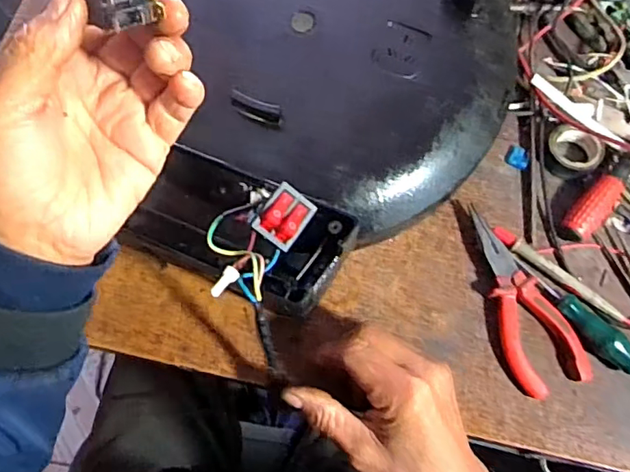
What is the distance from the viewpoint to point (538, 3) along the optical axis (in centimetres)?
51.2

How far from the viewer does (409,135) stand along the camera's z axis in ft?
1.24

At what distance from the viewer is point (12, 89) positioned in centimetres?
23.5

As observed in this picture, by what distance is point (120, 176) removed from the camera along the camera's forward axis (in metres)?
0.29

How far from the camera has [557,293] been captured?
0.42 m

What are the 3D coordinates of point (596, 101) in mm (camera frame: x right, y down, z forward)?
(234, -112, 463)

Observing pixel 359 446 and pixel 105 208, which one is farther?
pixel 359 446

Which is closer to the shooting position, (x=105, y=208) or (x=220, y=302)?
(x=105, y=208)

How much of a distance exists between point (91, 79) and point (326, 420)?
0.25 m

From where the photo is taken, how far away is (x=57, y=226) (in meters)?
0.27

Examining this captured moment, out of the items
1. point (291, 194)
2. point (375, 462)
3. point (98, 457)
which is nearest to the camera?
point (291, 194)

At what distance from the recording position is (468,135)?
1.267 ft

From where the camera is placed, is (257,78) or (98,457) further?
(98,457)

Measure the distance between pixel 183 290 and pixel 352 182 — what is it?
6.24 inches

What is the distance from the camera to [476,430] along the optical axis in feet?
1.31

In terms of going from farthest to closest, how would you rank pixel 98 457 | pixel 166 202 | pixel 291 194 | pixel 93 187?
pixel 98 457
pixel 166 202
pixel 291 194
pixel 93 187

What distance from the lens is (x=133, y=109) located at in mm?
283

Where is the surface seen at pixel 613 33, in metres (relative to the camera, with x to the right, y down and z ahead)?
(0.270, -0.183, 0.503)

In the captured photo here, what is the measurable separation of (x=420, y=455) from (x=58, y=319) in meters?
0.23

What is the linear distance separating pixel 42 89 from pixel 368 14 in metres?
0.25

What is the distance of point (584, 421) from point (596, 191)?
17.5cm

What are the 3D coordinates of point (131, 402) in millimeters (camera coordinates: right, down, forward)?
(-227, 205, 669)

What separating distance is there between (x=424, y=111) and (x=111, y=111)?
20.7 cm
